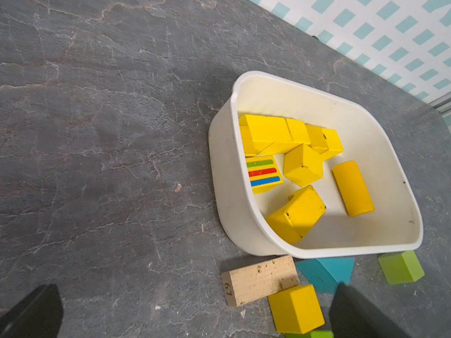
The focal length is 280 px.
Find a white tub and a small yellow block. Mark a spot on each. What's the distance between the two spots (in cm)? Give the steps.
White tub: pixel (388, 229), depth ≈ 32.2 cm
Small yellow block: pixel (295, 303), depth ≈ 23.0 cm
Difference across the image ≈ 14.2 cm
Depth difference = 32.2 − 23.0 = 9.2 cm
Straight-line distance = √(difference across the image² + depth difference²) = √(14.2² + 9.2²) = 16.9 cm
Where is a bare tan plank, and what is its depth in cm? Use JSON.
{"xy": [249, 282], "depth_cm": 23.4}
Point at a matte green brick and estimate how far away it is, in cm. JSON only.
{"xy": [402, 268], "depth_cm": 32.8}
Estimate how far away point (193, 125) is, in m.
0.297
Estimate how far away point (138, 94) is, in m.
0.279
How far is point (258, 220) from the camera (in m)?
0.203
